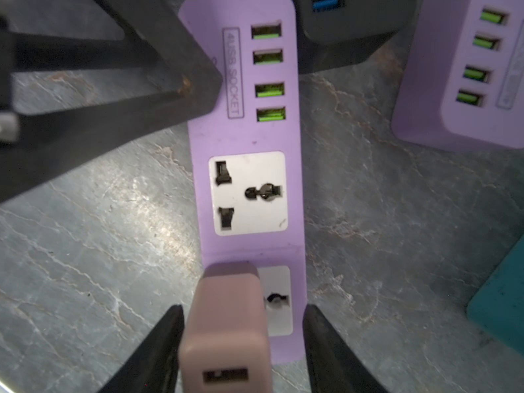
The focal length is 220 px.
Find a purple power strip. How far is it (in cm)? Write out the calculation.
Position in the image: (229, 133)
Endpoints: (194, 183), (301, 178)
Span in the image = √((301 - 194)² + (183 - 178)²) = 107 px
Actual span ≈ 4.8 cm
Distance from the camera = focal length × actual span / span in the image = 220 × 4.8 / 107 = 9.9 cm
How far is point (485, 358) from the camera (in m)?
0.147
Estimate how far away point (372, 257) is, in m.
0.137
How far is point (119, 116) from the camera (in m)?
0.066
